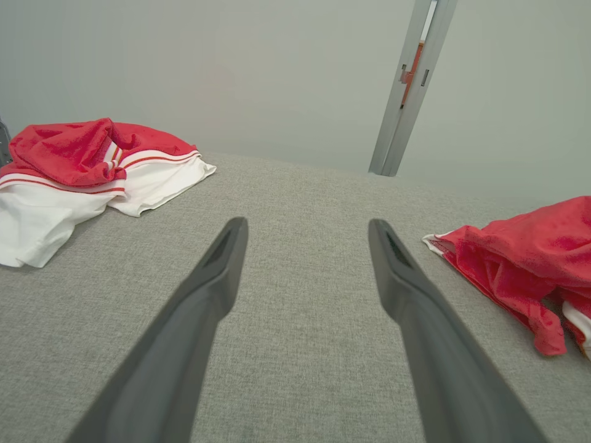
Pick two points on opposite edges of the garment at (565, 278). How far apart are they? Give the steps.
True size ≈ 11.6 cm
Edges: (550, 205), (581, 349)
Size in pixels = √((581 − 550)² + (349 − 205)²) = 147 px
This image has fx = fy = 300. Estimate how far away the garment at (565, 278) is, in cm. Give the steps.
Depth = focal length × true size / size in pixels = 300 × 11.6 / 147 = 23.7 cm
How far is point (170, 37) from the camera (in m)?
0.632
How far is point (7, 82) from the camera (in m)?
0.694
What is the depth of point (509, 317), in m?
0.244
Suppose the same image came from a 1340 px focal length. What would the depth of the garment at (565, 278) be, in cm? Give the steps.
Depth = focal length × true size / size in pixels = 1340 × 11.6 / 147 = 105.7 cm
